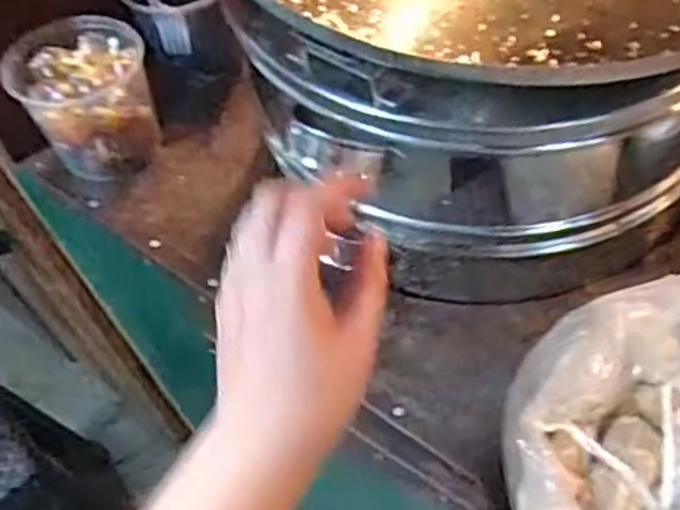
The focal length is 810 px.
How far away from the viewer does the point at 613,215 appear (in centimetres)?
62.8

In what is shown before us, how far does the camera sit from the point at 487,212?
639 mm

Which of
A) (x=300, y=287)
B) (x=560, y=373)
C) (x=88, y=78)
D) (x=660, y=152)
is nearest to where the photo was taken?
(x=300, y=287)

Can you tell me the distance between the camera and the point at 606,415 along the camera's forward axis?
51.7 cm

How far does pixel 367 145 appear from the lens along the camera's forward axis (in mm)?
540

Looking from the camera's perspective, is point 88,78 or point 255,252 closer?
point 255,252

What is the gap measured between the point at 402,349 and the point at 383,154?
168mm

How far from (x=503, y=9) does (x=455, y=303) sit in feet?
0.754

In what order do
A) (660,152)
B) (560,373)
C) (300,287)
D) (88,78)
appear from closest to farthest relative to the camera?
(300,287) → (560,373) → (660,152) → (88,78)

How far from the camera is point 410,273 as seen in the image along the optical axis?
0.635 metres

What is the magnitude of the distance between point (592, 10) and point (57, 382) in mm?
1586

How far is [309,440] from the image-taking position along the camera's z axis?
36.4cm

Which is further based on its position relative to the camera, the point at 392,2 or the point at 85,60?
the point at 85,60

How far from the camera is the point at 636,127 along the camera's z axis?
57.6 cm

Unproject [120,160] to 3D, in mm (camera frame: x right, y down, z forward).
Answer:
(-193, -84, 773)

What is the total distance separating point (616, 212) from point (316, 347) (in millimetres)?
355

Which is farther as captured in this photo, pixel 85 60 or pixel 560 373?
pixel 85 60

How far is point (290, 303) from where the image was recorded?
0.362 m

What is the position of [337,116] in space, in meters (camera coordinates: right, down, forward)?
(0.000, -0.090, 0.542)

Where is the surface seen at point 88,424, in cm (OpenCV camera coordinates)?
(-53.0, 36.8, 181.7)

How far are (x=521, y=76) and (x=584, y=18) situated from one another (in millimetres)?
75

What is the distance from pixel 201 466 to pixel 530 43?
1.030ft

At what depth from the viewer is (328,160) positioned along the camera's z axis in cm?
54.7
